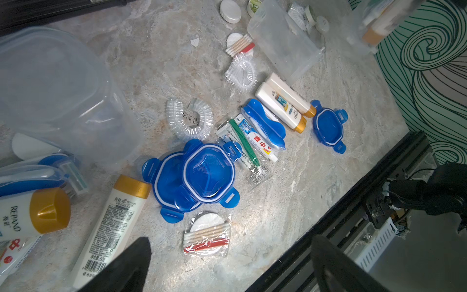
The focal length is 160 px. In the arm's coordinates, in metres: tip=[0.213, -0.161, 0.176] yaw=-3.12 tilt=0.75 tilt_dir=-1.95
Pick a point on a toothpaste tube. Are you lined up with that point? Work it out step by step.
Toothpaste tube: at (258, 138)
Going straight down, the gripper lands at: (192, 208)
Offset right in the image ≈ 0.113 m
Offset up in the image ≈ 0.112 m
Image right, in the arm's axes = (cos(yaw), sin(yaw)) = (cos(-3.12), sin(-3.12)) = (-1.000, -0.022)
Image up, in the arm's axes = (-sin(yaw), cos(yaw)) = (0.022, -1.000)
Move = offset right * image right + offset up * image up = 0.113 * (-1.000, -0.022) + 0.112 * (0.022, -1.000) = (-0.111, -0.114) m
Goal = tip + move = (0.213, -0.161) + (-0.111, -0.114) = (0.102, -0.275) m
Length of the move = sqrt((-0.111)^2 + (-0.114)^2) = 0.159 m
Lined up (within 0.02 m)? 0.159 >= 0.02, so no
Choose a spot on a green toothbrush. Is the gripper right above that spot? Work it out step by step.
Green toothbrush: at (243, 141)
Going straight down, the gripper lands at: (192, 208)
Offset right in the image ≈ 0.083 m
Offset up in the image ≈ 0.102 m
Image right, in the arm's axes = (cos(yaw), sin(yaw)) = (cos(-3.12), sin(-3.12)) = (-1.000, -0.022)
Image up, in the arm's axes = (-sin(yaw), cos(yaw)) = (0.022, -1.000)
Move = offset right * image right + offset up * image up = 0.083 * (-1.000, -0.022) + 0.102 * (0.022, -1.000) = (-0.081, -0.104) m
Goal = tip + move = (0.213, -0.161) + (-0.081, -0.104) = (0.132, -0.265) m
Length of the move = sqrt((-0.081)^2 + (-0.104)^2) = 0.132 m
Lined up (within 0.02 m)? 0.132 >= 0.02, so no
